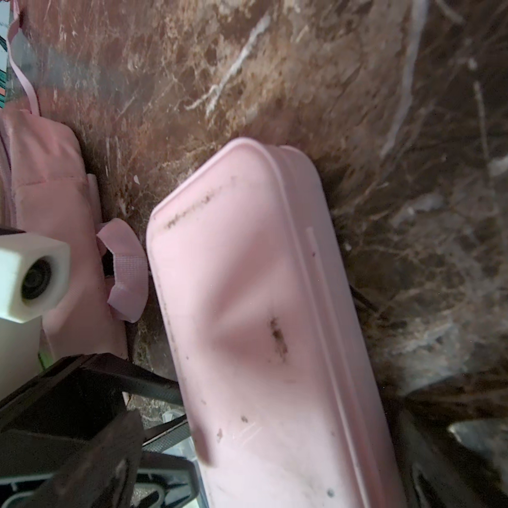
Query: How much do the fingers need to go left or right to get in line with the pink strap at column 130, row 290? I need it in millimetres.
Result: 89 millimetres to the left
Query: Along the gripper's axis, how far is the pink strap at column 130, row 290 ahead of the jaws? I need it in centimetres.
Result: 10.3 centimetres
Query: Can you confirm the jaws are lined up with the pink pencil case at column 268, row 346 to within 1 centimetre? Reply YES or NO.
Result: NO
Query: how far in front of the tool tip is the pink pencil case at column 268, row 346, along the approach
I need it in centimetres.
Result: 0.8 centimetres
